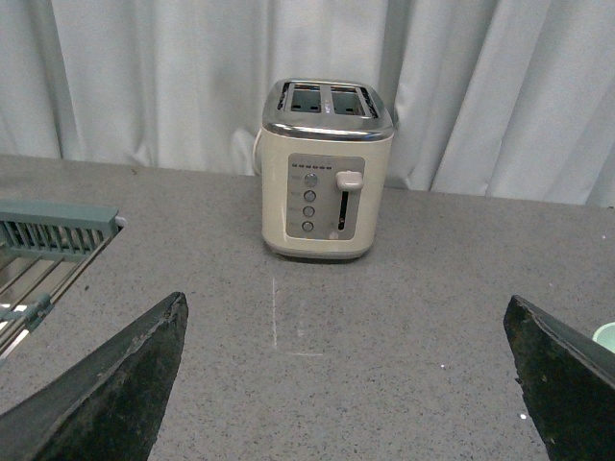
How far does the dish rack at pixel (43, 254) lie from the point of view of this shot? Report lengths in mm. I'd say 586 millimetres.
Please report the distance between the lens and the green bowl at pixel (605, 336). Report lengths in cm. It's about 36.0 centimetres away.
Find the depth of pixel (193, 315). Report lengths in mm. Approximately 419 millimetres.
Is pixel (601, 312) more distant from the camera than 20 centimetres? Yes
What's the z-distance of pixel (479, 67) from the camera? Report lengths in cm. About 57.2 centimetres.
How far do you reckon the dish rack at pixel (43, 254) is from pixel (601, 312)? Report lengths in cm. My estimate is 77.7 centimetres.
